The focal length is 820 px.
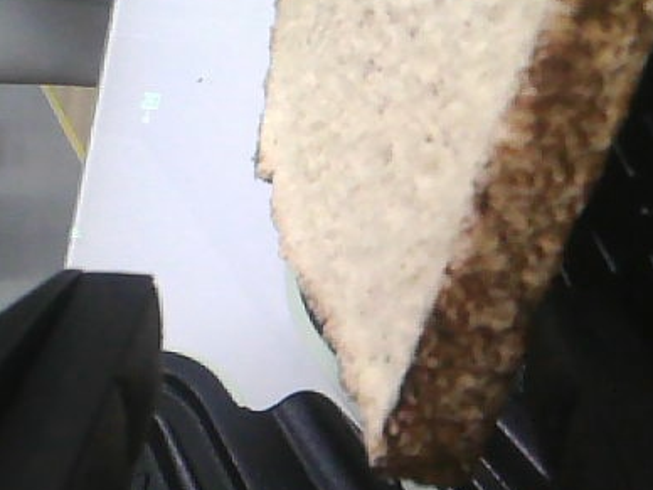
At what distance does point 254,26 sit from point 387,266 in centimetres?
28.9

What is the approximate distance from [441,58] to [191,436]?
132 millimetres

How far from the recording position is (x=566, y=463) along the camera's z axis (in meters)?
0.096

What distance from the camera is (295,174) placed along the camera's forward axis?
0.158 m

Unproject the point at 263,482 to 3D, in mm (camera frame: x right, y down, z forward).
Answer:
(-14, 54, 198)

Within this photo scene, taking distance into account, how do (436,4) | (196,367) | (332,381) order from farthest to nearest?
(332,381) > (196,367) > (436,4)

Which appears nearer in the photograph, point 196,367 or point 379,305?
point 379,305

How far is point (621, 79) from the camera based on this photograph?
0.298 feet

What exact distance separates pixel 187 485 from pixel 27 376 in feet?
0.363

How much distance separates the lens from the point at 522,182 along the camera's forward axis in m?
0.097

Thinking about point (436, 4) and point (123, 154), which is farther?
point (123, 154)

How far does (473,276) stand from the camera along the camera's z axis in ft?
0.329

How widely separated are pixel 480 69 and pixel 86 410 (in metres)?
0.059

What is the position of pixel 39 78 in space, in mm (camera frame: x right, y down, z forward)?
(-406, -236, 1166)

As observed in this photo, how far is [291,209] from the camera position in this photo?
15.7 cm

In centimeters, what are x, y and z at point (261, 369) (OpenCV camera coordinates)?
(-2.9, 5.5, 37.9)

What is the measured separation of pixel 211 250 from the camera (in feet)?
1.385

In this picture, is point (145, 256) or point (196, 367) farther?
point (145, 256)

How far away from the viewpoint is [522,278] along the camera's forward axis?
0.100 metres

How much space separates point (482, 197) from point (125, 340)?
0.150ft

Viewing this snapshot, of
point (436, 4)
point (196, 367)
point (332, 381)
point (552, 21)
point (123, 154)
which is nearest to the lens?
point (552, 21)

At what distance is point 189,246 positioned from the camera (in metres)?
0.445

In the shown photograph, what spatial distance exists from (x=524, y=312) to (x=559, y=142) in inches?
0.84
